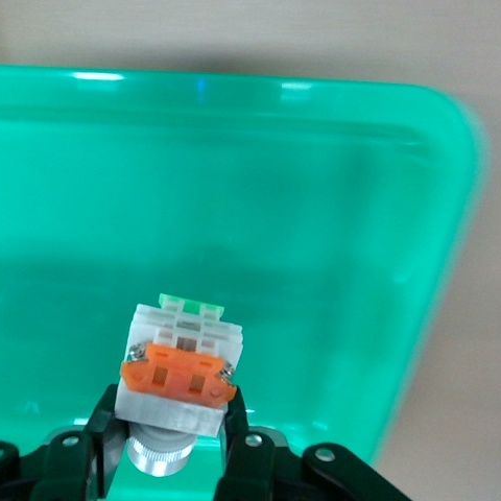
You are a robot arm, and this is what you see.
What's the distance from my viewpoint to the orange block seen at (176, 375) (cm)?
12.3 centimetres.

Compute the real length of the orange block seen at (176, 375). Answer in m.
0.036 metres.

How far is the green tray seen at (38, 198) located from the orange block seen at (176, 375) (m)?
0.127 metres.

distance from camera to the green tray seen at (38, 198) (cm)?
20.3 centimetres.

